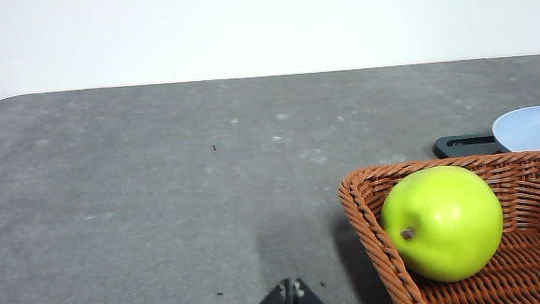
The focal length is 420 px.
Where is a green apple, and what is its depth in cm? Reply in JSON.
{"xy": [440, 216], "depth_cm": 24.5}
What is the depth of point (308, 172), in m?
0.452
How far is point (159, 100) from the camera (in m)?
0.656
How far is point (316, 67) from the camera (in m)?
0.763
